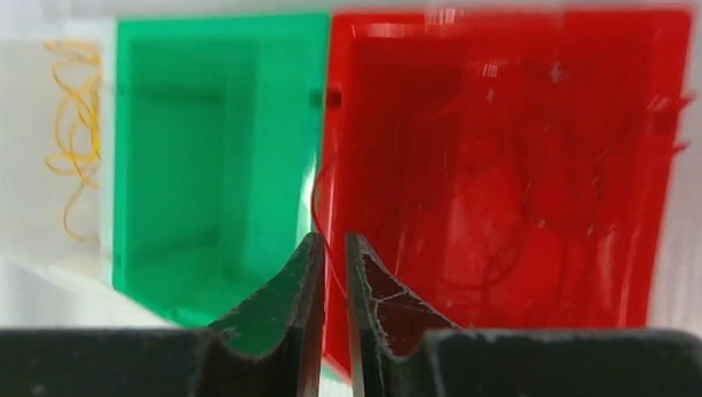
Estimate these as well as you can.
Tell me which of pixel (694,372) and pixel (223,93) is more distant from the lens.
pixel (223,93)
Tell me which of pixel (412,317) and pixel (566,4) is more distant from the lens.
pixel (566,4)
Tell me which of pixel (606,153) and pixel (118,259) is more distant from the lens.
pixel (118,259)
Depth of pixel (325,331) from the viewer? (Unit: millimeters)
about 212 mm
